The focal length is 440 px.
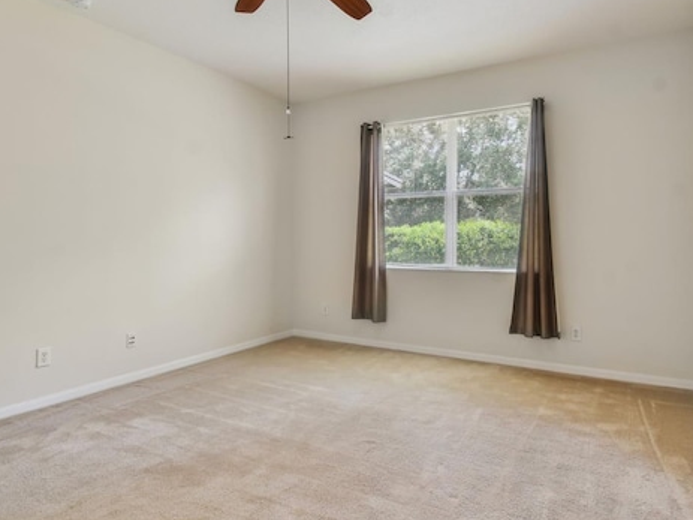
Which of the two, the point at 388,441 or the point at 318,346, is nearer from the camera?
the point at 388,441

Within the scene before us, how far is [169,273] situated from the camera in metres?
4.05

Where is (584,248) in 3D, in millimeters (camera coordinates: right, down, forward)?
(2013, -101, 3540)

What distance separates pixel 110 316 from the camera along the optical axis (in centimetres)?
364

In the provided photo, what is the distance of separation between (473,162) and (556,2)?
1.56m

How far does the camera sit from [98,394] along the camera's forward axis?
3474mm

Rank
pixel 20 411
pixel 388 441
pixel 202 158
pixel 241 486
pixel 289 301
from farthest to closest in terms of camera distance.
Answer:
pixel 289 301
pixel 202 158
pixel 20 411
pixel 388 441
pixel 241 486

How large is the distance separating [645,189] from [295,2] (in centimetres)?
297

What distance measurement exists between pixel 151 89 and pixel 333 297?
266 cm

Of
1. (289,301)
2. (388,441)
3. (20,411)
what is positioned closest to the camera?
(388,441)

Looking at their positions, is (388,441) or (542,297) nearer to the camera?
(388,441)

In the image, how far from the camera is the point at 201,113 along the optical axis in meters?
4.22

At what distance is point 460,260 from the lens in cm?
422

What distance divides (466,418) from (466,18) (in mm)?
2761

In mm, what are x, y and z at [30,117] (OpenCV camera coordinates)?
(-2086, -955, 3132)

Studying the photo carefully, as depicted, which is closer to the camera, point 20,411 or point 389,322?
point 20,411

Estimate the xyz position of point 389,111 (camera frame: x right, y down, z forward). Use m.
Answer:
(0.47, -1.56, 4.54)

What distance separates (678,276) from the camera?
3.15 meters

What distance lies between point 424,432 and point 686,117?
119 inches

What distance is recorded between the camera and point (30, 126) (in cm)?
313

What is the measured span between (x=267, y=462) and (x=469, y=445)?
42.6 inches

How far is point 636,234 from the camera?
10.9ft

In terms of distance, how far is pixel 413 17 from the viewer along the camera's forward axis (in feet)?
10.0
